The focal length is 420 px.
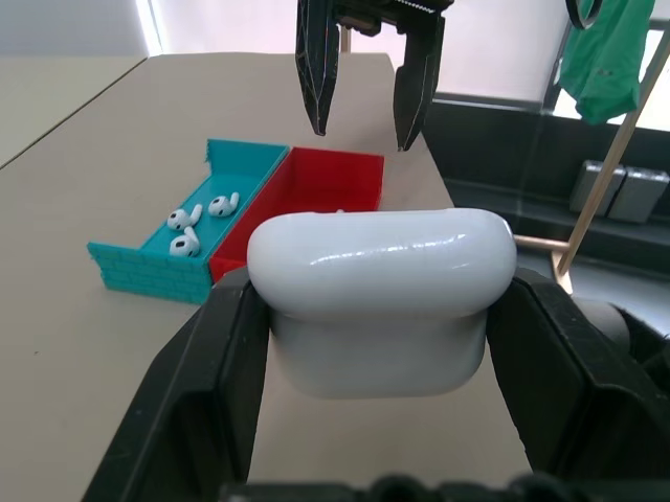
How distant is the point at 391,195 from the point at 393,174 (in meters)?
0.04

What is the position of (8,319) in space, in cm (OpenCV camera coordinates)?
(-17.8, 3.6, 22.1)

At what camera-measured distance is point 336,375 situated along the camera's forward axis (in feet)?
0.30

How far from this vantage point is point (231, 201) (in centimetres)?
30.3

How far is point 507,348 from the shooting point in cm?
8.3

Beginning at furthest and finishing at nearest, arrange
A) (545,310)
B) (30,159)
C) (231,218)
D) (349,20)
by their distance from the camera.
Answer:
(30,159) → (231,218) → (349,20) → (545,310)

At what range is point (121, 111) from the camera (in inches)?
18.60

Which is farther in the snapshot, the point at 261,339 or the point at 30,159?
the point at 30,159

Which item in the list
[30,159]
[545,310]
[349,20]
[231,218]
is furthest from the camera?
[30,159]

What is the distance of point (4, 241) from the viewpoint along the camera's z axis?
0.28 meters

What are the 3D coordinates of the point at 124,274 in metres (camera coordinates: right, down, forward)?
(-0.119, 0.012, 0.230)

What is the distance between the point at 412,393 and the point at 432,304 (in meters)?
0.03

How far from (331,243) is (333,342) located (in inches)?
0.92

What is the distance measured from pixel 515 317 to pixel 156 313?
0.20 meters

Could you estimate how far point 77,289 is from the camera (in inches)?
9.44

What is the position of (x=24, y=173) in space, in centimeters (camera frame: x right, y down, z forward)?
(-27.3, -7.1, 35.6)

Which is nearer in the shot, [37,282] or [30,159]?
[37,282]

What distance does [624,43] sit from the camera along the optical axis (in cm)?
89.0

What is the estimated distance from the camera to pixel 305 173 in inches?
13.00

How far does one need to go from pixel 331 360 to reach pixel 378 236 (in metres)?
0.03

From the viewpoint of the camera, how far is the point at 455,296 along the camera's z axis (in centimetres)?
7.5

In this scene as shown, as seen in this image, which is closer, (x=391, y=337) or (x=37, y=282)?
(x=391, y=337)

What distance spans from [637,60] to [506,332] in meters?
1.12
